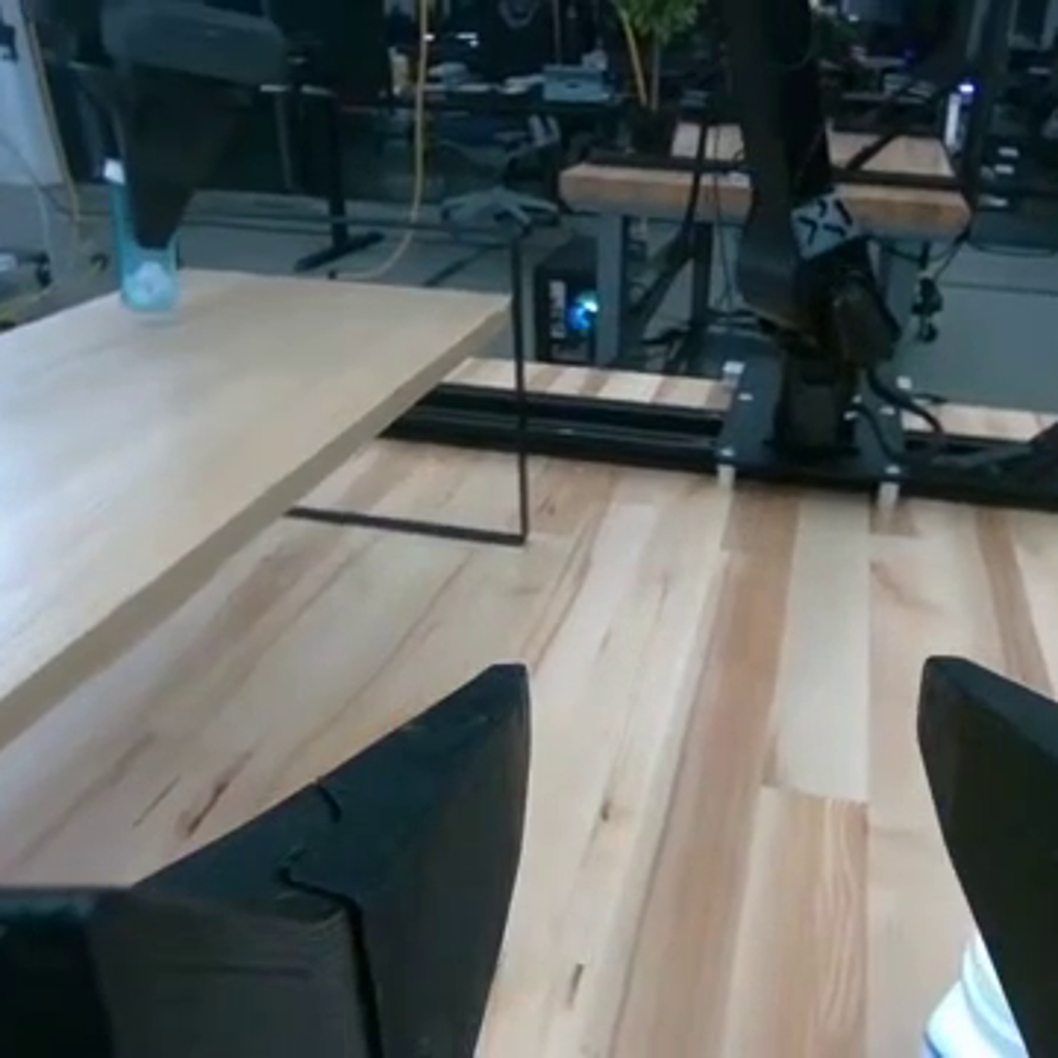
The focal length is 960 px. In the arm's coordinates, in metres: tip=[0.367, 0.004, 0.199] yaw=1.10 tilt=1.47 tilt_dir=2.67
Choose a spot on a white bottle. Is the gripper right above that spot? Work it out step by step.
White bottle: pixel (962, 1012)
Going straight down, the gripper lands: below the image
Gap right in the image: about 0.077 m
Gap up in the image: about 0.069 m
Image right, in the arm's axes = (cos(yaw), sin(yaw)) = (cos(1.10), sin(1.10)) = (0.454, 0.891)
Image up, in the arm's axes = (-sin(yaw), cos(yaw)) = (-0.891, 0.454)
Move = gap right * image right + gap up * image up = 0.077 * (0.454, 0.891) + 0.069 * (-0.891, 0.454) = (-0.027, 0.100) m
New position = tip + move = (0.367, 0.004) + (-0.027, 0.100) = (0.340, 0.104) m
Distance to move = sqrt((-0.027)^2 + 0.100^2) = 0.104 m
Lined up (within 0.02 m)? 0.104 >= 0.02, so no
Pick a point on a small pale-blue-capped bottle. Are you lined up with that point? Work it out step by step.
Small pale-blue-capped bottle: pixel (145, 263)
Going straight down, the gripper lands: below the image
Gap right in the image: about -0.226 m
Gap up in the image: about 0.336 m
Image right, in the arm's axes = (cos(yaw), sin(yaw)) = (cos(1.10), sin(1.10)) = (0.454, 0.891)
Image up, in the arm's axes = (-sin(yaw), cos(yaw)) = (-0.891, 0.454)
Move = gap right * image right + gap up * image up = -0.226 * (0.454, 0.891) + 0.336 * (-0.891, 0.454) = (-0.402, -0.049) m
New position = tip + move = (0.367, 0.004) + (-0.402, -0.049) = (-0.035, -0.045) m
Distance to move = sqrt((-0.402)^2 + (-0.049)^2) = 0.405 m
Lined up (within 0.02 m)? 0.405 >= 0.02, so no
